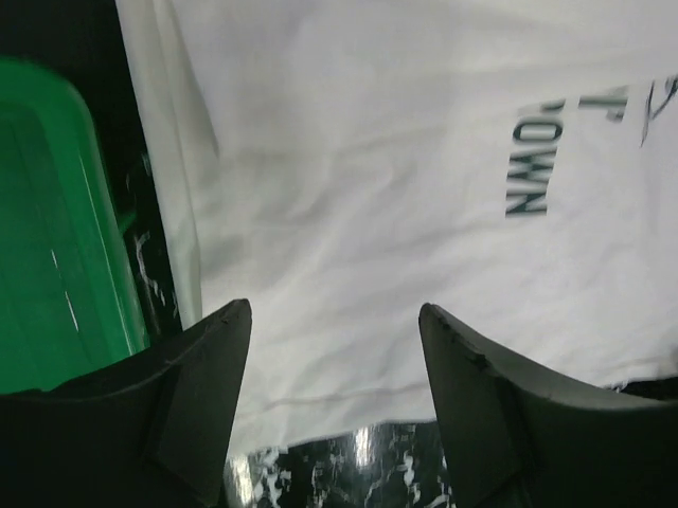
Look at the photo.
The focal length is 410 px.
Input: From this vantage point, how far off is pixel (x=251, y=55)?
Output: 18.8 centimetres
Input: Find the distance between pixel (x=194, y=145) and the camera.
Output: 19.7 centimetres
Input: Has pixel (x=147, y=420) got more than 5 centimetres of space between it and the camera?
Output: yes
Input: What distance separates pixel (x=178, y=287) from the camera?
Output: 22.1 centimetres
